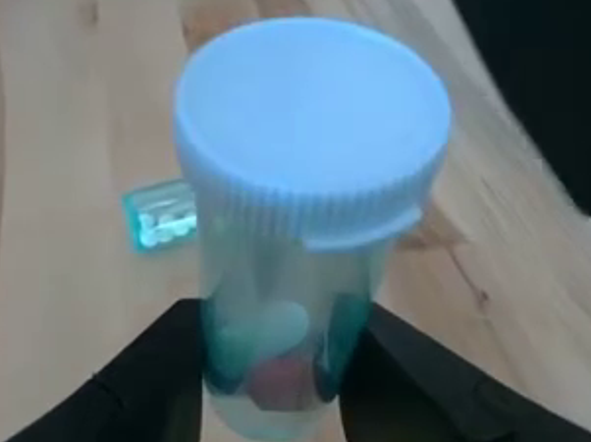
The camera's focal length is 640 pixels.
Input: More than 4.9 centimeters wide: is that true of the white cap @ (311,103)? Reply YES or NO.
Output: NO
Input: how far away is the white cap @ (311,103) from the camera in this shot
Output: about 0.065 meters
